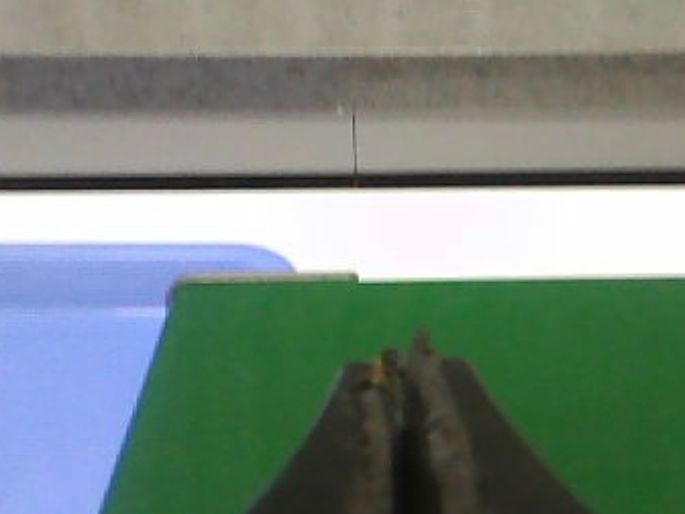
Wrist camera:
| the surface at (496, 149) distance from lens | 59.8 cm |
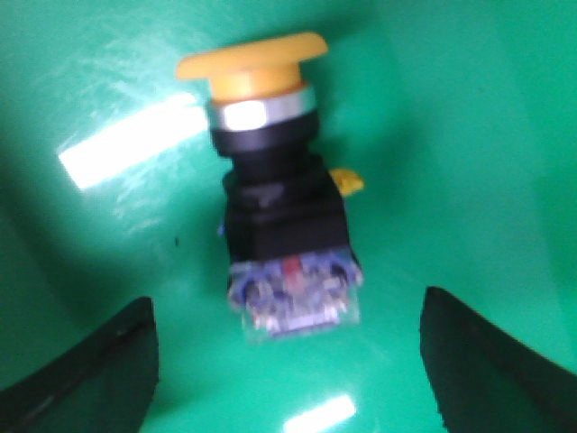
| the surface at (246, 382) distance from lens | 16.3 cm |
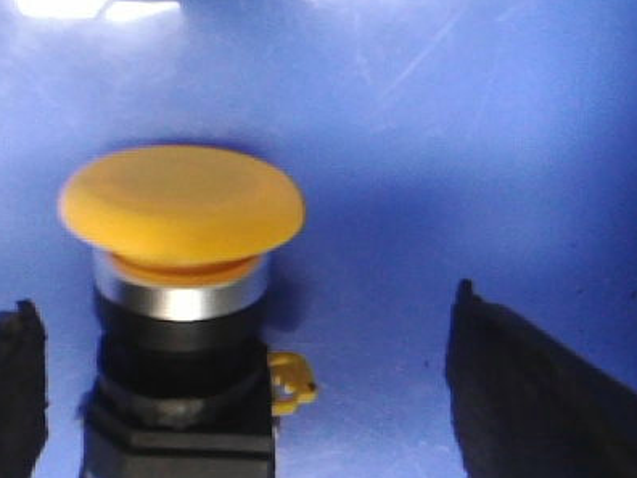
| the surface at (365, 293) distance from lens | 15.9 cm |
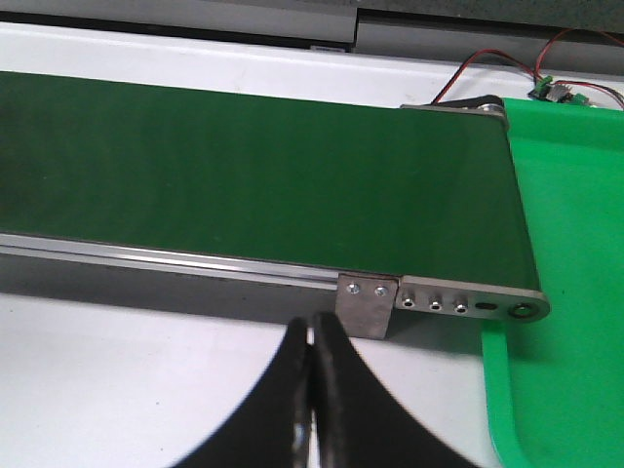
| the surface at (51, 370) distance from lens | 29.9 cm |
